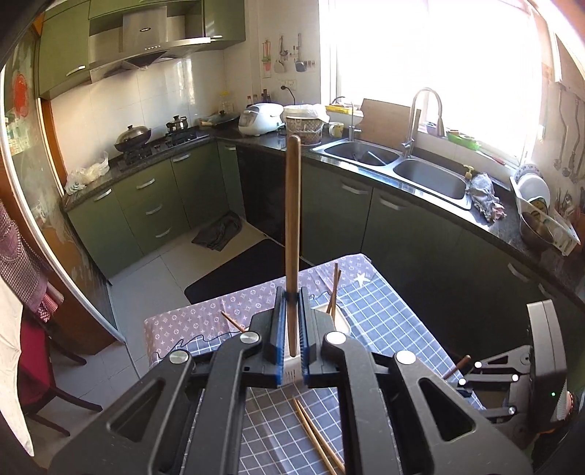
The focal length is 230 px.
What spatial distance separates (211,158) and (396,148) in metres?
1.335

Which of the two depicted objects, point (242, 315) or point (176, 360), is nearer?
point (176, 360)

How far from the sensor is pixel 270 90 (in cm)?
159.9

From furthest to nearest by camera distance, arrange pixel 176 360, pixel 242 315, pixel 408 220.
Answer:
pixel 408 220
pixel 242 315
pixel 176 360

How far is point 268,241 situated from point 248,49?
1.736 metres

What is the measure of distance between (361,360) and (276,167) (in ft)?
4.127

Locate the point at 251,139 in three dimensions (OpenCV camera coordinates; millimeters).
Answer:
(-256, -657, 1355)

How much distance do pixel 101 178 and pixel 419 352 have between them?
1.922m

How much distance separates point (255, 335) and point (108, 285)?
1.968 meters

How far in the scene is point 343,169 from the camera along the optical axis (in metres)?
0.911

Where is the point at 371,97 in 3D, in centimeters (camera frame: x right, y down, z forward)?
(54.4, -94.9, 122.0)

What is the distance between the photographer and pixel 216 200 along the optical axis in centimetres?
185.9

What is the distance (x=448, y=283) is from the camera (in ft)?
2.497

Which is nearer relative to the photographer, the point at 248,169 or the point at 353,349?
the point at 353,349

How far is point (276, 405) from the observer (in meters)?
0.326

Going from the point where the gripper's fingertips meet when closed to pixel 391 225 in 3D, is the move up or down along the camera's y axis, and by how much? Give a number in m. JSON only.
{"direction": "up", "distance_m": 0.092}

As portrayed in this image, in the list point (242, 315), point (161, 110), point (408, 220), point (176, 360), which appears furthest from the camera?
point (161, 110)

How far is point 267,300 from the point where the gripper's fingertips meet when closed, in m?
0.401

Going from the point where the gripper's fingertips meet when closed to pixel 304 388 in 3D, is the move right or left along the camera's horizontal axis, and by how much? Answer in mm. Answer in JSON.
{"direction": "right", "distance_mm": 27}

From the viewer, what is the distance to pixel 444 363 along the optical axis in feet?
1.133

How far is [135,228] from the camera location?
4.589 feet

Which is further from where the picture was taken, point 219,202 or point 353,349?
point 219,202

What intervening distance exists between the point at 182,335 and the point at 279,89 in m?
1.829

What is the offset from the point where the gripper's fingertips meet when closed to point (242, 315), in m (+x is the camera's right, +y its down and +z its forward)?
(-0.109, 0.138, 0.350)

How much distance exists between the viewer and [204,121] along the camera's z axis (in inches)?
63.06

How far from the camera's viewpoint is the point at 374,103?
3.741 ft

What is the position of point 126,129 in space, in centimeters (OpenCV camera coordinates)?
(-139.8, -94.1, 136.8)
